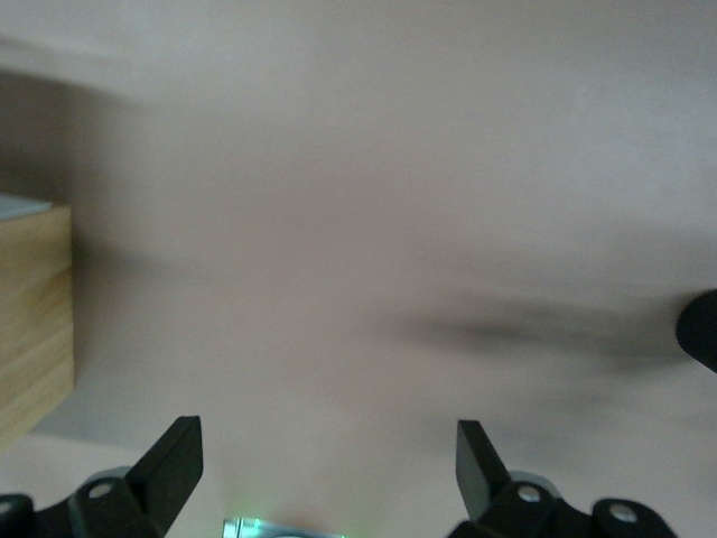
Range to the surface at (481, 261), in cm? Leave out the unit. 51.5
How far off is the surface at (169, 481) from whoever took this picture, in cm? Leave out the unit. 12.4
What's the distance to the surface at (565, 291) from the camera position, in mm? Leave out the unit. 523
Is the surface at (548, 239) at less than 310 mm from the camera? No
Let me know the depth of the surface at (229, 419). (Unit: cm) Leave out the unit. 59.1
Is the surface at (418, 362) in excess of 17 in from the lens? Yes
